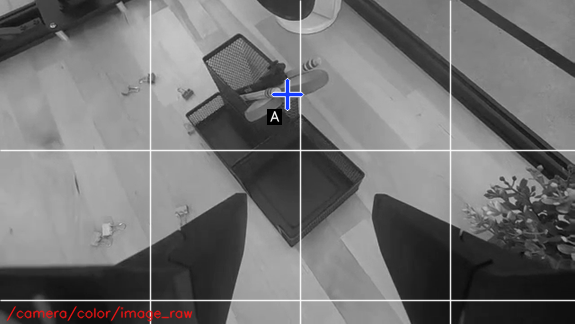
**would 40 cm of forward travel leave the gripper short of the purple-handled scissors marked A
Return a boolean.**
False

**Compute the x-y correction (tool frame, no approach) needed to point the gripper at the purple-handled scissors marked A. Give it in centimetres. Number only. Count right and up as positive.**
-1.1, +2.1

